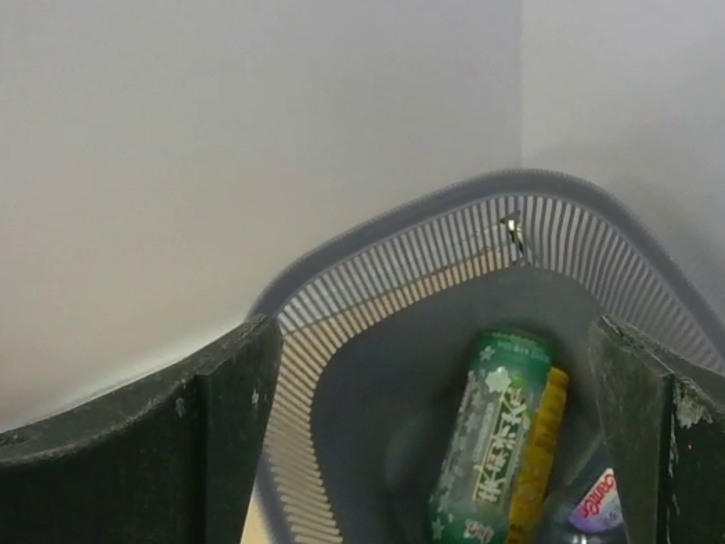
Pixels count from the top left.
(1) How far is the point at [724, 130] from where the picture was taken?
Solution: 11.1 in
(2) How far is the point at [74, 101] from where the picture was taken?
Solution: 16.5 in
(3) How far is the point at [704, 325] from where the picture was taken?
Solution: 11.5 in
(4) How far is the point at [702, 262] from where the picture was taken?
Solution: 13.9 in
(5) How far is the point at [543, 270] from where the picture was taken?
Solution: 17.1 in
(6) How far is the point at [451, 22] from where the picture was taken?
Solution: 18.0 in
